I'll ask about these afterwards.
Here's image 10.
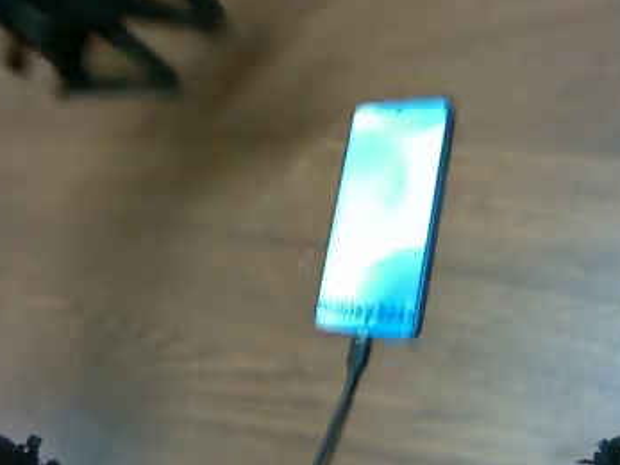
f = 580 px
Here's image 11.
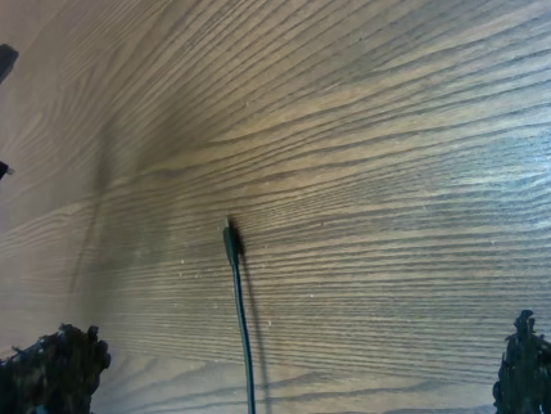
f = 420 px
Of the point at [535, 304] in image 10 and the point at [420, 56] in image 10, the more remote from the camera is the point at [420, 56] in image 10.
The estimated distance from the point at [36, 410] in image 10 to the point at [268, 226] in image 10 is 29.8 centimetres.
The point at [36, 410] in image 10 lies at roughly 54.1 centimetres from the camera.
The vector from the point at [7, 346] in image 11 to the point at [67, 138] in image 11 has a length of 37.0 centimetres.
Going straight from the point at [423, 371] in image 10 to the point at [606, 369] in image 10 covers 10.1 centimetres.
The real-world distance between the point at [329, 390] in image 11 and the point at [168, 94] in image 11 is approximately 25.1 centimetres.
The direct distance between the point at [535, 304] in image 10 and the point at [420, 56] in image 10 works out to 19.5 centimetres.
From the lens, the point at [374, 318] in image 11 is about 22.9 centimetres away.
